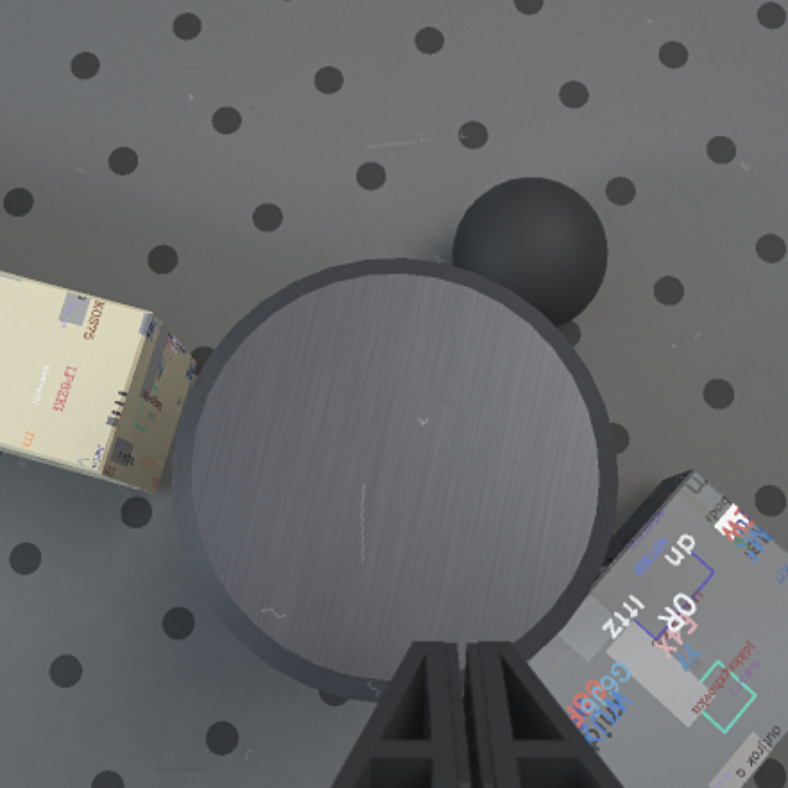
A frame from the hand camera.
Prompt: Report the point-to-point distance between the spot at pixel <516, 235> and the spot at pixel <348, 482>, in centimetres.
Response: 10.4 cm.

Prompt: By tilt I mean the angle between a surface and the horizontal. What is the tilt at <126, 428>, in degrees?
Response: 90 degrees.

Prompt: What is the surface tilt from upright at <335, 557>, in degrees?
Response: 90 degrees.

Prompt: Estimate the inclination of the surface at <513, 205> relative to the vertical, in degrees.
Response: 60 degrees.

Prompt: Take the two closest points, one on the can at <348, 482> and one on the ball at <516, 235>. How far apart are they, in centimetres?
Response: 1.7 cm.

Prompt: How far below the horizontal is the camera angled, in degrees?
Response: 80 degrees.

